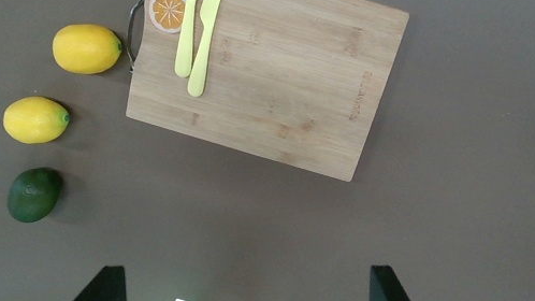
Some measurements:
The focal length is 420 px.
**How would you describe where the cutting board at 304,53 is, relative to the fingers, on all three gripper axes? A rough figure will do. Spell it out.**
right by five centimetres, up by eleven centimetres and forward by thirty-eight centimetres

**Fingertips: closer than 30 centimetres to the orange at 168,0? (yes/no)**
no

